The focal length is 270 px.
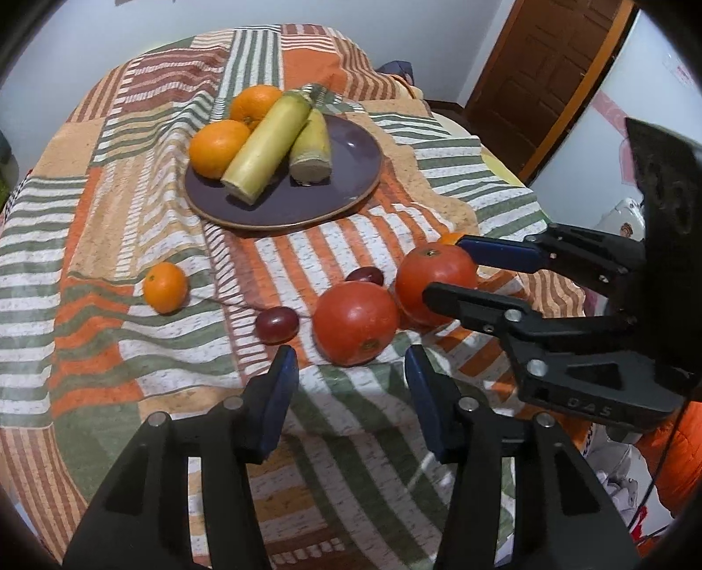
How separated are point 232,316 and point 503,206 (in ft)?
0.900

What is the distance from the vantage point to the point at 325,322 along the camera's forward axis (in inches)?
5.30

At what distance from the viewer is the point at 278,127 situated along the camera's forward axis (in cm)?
19.8

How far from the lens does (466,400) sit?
0.250 feet

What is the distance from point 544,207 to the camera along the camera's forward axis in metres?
1.040

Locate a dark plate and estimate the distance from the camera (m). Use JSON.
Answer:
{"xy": [352, 152], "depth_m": 0.250}

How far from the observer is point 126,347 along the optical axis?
0.386 ft

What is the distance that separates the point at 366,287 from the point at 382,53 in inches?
67.18

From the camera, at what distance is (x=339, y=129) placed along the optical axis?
267 millimetres

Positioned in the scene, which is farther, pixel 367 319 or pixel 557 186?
pixel 557 186

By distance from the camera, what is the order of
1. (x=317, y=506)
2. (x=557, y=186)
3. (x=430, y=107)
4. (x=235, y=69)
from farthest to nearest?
(x=430, y=107) → (x=557, y=186) → (x=235, y=69) → (x=317, y=506)

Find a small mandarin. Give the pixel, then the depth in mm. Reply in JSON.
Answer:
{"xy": [166, 287], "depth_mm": 145}

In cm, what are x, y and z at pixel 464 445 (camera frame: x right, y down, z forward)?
(3.2, 4.6, 6.2)

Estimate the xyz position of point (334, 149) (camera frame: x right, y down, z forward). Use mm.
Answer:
(-17, -140, 254)

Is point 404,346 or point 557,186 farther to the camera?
point 557,186

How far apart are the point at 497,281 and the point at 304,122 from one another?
8.59 inches

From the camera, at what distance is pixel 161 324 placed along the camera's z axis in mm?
149

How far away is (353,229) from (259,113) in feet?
0.515

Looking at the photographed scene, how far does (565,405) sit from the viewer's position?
0.215 ft

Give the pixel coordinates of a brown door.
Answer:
(541, 73)
